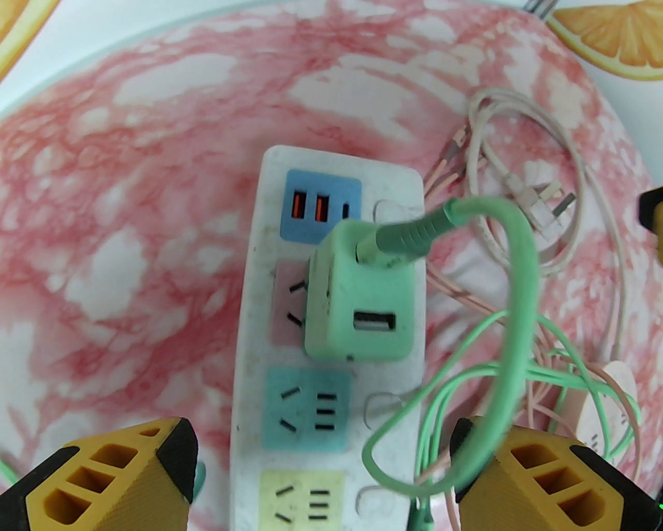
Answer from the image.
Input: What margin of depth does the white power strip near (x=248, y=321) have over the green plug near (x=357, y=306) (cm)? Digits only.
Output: 3.7
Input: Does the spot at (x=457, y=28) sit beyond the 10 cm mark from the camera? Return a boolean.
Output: true
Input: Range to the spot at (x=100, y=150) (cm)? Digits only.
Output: 16.6
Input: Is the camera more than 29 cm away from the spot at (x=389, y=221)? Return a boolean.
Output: false
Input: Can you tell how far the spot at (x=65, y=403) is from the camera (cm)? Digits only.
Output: 13.0
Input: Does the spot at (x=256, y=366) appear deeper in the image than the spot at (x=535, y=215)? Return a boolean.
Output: false
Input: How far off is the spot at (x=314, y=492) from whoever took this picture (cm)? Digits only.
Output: 11.8
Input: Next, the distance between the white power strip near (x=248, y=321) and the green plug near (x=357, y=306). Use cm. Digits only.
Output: 5.4
